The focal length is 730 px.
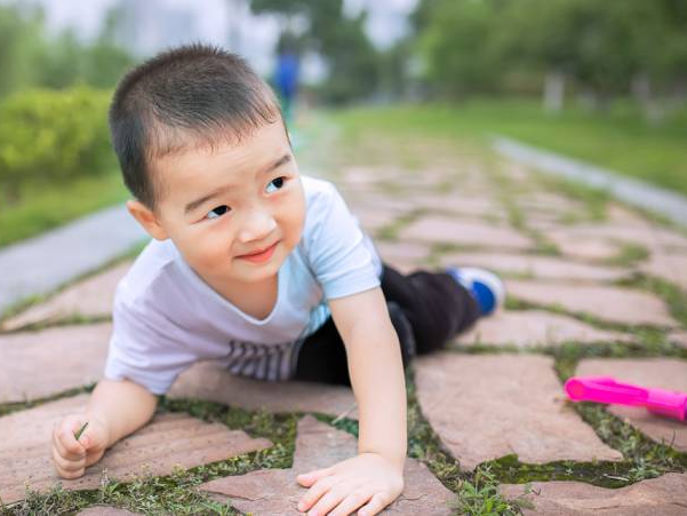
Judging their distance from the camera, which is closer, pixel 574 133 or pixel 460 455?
pixel 460 455

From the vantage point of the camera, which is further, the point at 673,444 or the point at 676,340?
the point at 676,340

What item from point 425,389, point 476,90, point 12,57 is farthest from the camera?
point 476,90

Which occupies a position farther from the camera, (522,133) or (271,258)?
(522,133)

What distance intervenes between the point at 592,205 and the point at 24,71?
11.5m

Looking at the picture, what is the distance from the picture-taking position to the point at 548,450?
135 cm

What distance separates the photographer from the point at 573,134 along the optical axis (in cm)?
1220

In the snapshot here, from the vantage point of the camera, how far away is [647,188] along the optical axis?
16.3 feet

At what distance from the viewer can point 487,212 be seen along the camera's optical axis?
404 centimetres

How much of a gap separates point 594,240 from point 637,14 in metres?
14.0

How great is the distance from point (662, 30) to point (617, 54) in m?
4.23

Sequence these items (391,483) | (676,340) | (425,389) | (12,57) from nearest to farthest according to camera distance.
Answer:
(391,483) < (425,389) < (676,340) < (12,57)

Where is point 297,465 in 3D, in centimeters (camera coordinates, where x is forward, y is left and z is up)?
(129, 8, -36)

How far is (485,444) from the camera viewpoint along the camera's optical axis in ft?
4.50

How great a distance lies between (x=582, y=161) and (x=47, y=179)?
16.4ft

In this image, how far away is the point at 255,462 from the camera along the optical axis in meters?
1.30

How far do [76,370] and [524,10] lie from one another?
25.0m

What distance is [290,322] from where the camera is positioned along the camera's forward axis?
151cm

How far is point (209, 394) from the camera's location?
5.37ft

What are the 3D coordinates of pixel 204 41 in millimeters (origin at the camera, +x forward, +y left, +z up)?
(1453, 277, 429)

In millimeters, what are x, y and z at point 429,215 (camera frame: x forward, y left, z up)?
(3821, -446, 220)

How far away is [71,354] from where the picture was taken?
1825mm

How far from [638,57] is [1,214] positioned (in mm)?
16166
